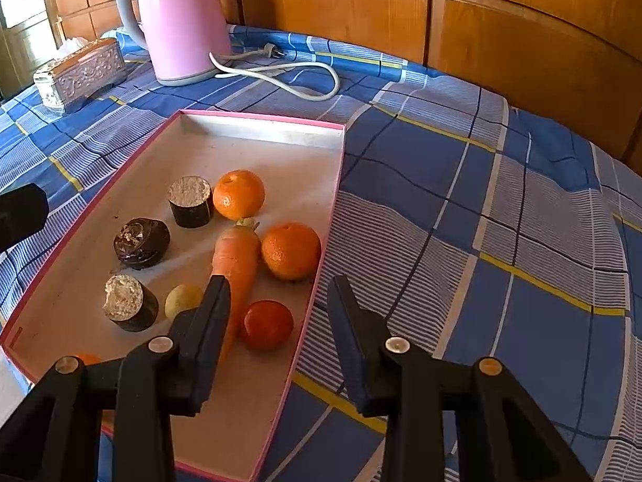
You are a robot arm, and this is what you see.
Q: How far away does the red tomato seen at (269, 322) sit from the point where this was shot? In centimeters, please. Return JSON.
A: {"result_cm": 16.6}
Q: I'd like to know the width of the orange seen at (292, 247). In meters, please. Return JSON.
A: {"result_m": 0.036}
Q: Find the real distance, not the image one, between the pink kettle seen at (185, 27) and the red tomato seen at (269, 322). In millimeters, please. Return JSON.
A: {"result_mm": 455}
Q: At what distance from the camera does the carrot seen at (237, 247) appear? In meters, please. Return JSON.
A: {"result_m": 0.201}
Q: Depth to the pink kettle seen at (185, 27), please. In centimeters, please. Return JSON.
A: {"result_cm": 43.9}
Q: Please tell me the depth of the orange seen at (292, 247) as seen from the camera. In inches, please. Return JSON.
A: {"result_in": 7.7}
